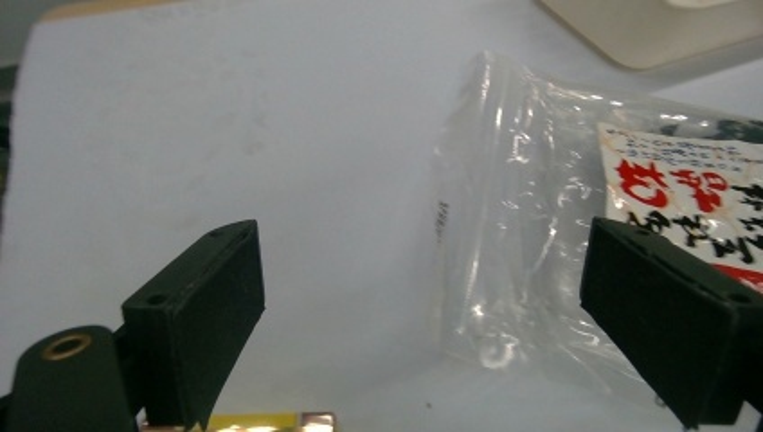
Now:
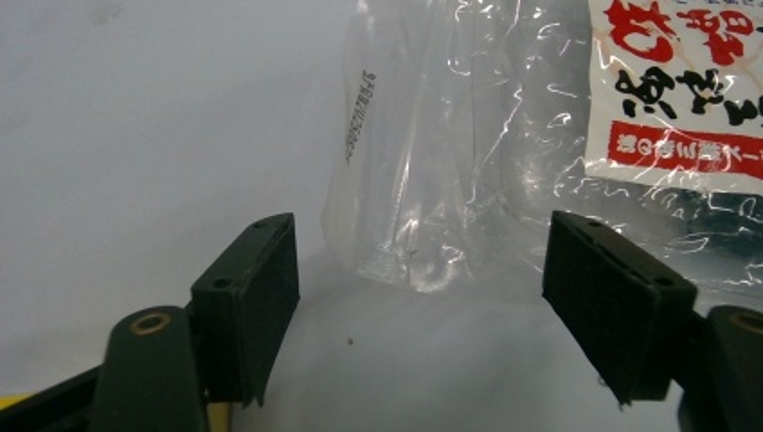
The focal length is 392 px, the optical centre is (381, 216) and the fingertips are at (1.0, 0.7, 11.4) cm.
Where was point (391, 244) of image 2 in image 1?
[463, 330]
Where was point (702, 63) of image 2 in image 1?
[691, 210]
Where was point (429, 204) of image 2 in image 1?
[491, 301]
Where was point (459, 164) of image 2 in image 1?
[513, 274]
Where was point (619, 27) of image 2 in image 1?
[627, 180]
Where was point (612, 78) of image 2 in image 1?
[624, 217]
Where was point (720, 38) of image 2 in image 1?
[703, 192]
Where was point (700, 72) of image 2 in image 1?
[690, 216]
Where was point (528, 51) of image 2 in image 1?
[560, 195]
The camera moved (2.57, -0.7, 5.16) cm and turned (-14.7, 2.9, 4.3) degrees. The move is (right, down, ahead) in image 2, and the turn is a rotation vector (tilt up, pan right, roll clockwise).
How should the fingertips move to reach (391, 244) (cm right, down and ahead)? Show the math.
Same point in image 1: (463, 330)
Lens distortion: small
With the camera's turn undone = (463, 330) rotated by (14.7, -2.9, -4.3) degrees = (444, 221)
Shift in x = 444 - 391 = 53 px
Pixels from centre = 444 - 381 = 63 px
Depth = (focal length · move right - pixels from centre · move ahead) / shift = (392 · 2.57 - 63 · 5.16) / 53 = (1007.44 - 325.08) / 53 = 682.36 / 53 = 12.9 cm
Right of the camera = (x - centre x) · depth / focal length = (391 - 381) · 12.9 / 392 = 0.3 cm
Down from the camera = (y - centre y) · depth / focal length = (244 - 216) · 12.9 / 392 = 0.9 cm
Offset = (right, down, depth) - fingertips = (0.3, 0.9, 12.9) - (1.0, 0.7, 11.4) = (-0.7, 0.2, 1.5) cm
Between the fingers? maybe
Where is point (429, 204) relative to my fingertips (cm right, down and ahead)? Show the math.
Same point in image 1: (491, 301)
Lens distortion: small
With the camera's turn undone = (491, 301) rotated by (14.7, -2.9, -4.3) degrees = (470, 191)
Shift in x = 470 - 429 = 41 px
Pixels from centre = 470 - 381 = 89 px
Depth = (focal length · move right - pixels from centre · move ahead) / shift = (392 · 2.57 - 89 · 5.16) / 41 = (1007.44 - 459.24) / 41 = 548.2 / 41 = 13.4 cm
Right of the camera = (x - centre x) · depth / focal length = (429 - 381) · 13.4 / 392 = 1.6 cm
Down from the camera = (y - centre y) · depth / focal length = (204 - 216) · 13.4 / 392 = -0.4 cm
Offset = (right, down, depth) - fingertips = (1.6, -0.4, 13.4) - (1.0, 0.7, 11.4) = (0.6, -1.1, 2.0) cm
Between the fingers? no
